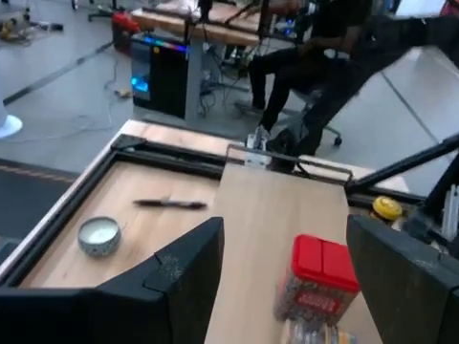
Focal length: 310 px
My fingers vs the red box at (324, 272): how far apart, left to right? Answer in metres.
Answer:
I'd say 0.046 meters right.
I'm the arm. In my wrist camera, how far is the red box at (324, 272) above or below where I'm pointing? Answer in metres.
Answer:
That's 0.112 meters down, gripper frame.
Given the gripper's current pointing direction, how far ahead of the fingertips is the red box at (324, 272)? Answer in metres.
Answer:
Something like 0.121 meters.
